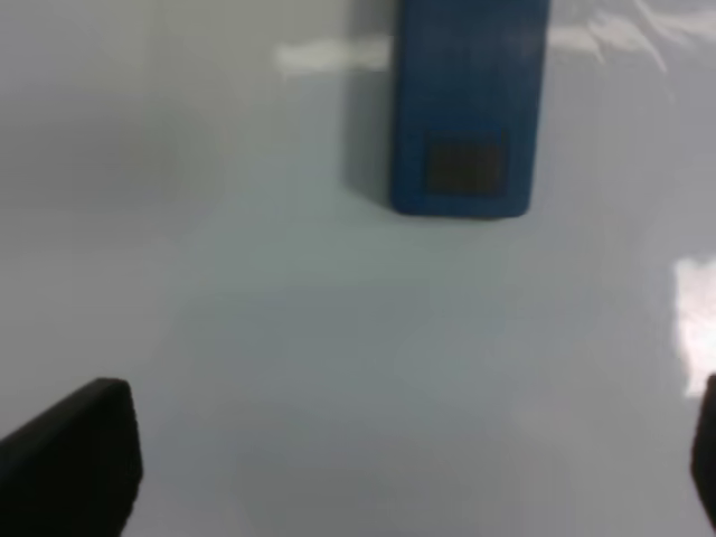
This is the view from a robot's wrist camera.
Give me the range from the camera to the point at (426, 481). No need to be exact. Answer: 11 inches
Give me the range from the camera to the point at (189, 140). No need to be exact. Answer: 10 inches
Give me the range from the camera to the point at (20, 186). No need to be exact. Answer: 10 inches
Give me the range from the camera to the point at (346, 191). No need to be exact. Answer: 10 inches
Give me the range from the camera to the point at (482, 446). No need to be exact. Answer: 11 inches
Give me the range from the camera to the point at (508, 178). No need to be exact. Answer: 10 inches
